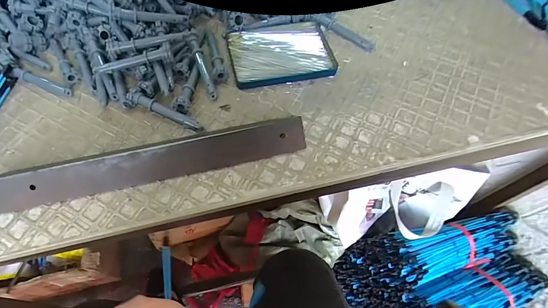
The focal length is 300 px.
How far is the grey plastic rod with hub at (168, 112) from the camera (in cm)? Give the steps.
Edges: (127, 94), (202, 130)
Actual span: about 9.6 cm
Span in the image = sqrt((202 - 127)^2 + (130 - 94)^2) = 83 px
Depth = focal length * actual span / span in the image = 300 * 9.6 / 83 = 34.7 cm
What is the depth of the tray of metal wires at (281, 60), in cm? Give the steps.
Edges: (231, 63), (330, 48)
Actual span: about 13.2 cm
Span in the image = sqrt((330 - 231)^2 + (63 - 48)^2) = 100 px
Depth = focal length * actual span / span in the image = 300 * 13.2 / 100 = 39.6 cm
